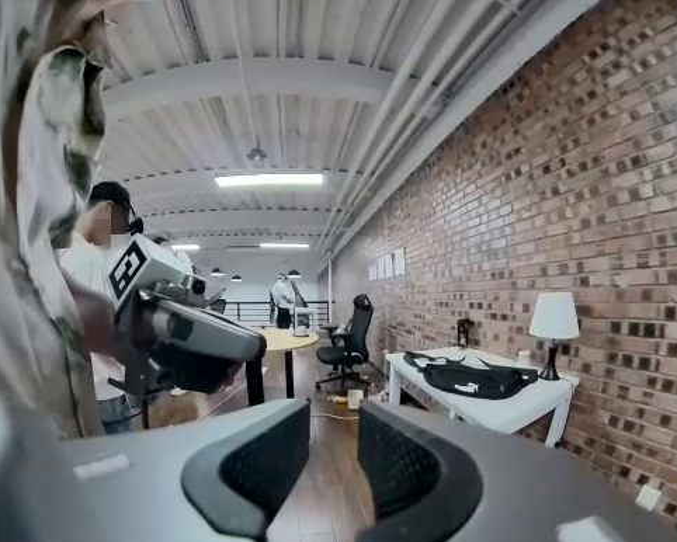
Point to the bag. (479, 381)
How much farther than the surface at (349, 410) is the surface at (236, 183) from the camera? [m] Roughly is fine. 0.5
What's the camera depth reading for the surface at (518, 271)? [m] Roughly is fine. 0.9
